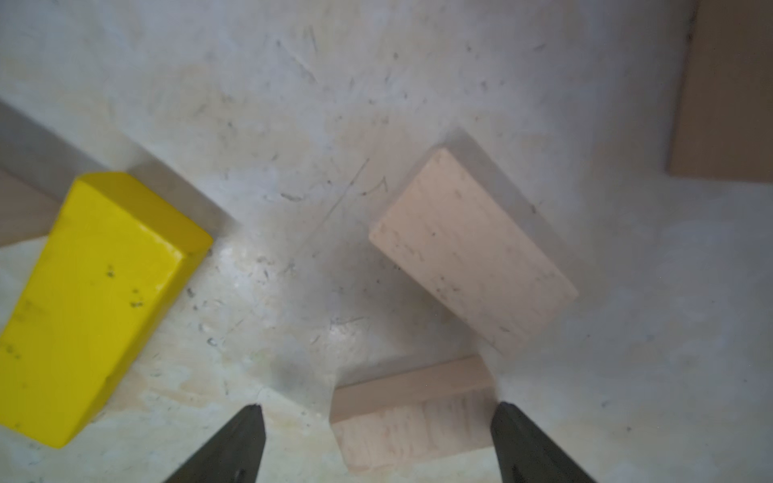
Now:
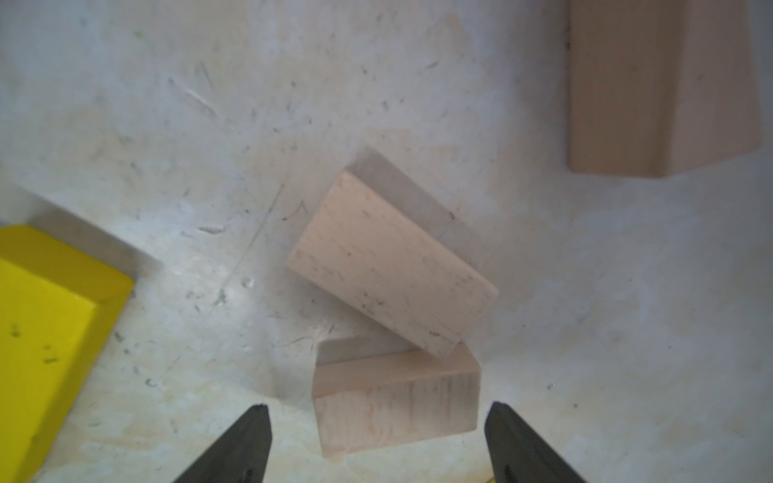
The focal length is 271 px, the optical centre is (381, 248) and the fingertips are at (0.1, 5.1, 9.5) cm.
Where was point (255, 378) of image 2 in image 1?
[309, 351]
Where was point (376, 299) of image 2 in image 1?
[451, 284]
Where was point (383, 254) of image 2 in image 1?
[467, 238]
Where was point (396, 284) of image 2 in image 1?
[475, 271]
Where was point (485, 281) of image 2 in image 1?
[566, 280]
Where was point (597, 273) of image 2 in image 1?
[674, 289]
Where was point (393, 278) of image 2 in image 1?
[473, 265]
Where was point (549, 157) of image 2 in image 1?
[647, 157]
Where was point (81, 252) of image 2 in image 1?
[170, 206]
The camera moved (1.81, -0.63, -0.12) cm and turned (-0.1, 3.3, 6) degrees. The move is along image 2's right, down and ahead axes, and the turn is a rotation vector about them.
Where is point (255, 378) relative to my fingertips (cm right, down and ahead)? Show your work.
In image 1: (309, 351)
Lens distortion: small
With the camera's turn undone = (309, 351) rotated by (0.1, -3.3, -6) degrees = (304, 360)
Parallax in x = 304 - 255 = 49 px
Pixels from centre = 304 - 381 = -77 px
Depth = (focal length * move right - pixels from centre * move ahead) / parallax = (271 * 1.81 - (-77) * (-0.12)) / 49 = (490.51 - 9.24) / 49 = 481.27 / 49 = 9.8 cm
Right of the camera ≈ -4.6 cm
Down from the camera ≈ 4.4 cm
From the fingertips = (right, down, depth) - fingertips = (-4.6, 4.4, 9.8) - (0.1, 5.1, 9.5) = (-4.7, -0.7, 0.3) cm
Between the fingers? maybe
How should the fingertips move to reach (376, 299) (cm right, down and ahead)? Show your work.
In image 1: (451, 284)
Lens distortion: small
With the camera's turn undone = (451, 284) rotated by (0.1, -3.3, -6) degrees = (438, 276)
Parallax in x = 438 - 376 = 62 px
Pixels from centre = 438 - 381 = 57 px
Depth = (focal length * move right - pixels from centre * move ahead) / parallax = (271 * 1.81 - 57 * (-0.12)) / 62 = (490.51 - (-6.84)) / 62 = 497.35 / 62 = 8.0 cm
Right of the camera = (x - centre x) * depth / focal length = (376 - 381) * 8.0 / 271 = -0.1 cm
Down from the camera = (y - centre y) * depth / focal length = (299 - 248) * 8.0 / 271 = 1.5 cm
From the fingertips = (right, down, depth) - fingertips = (-0.1, 1.5, 8.0) - (0.1, 5.1, 9.5) = (-0.2, -3.6, -1.5) cm
Between the fingers? no
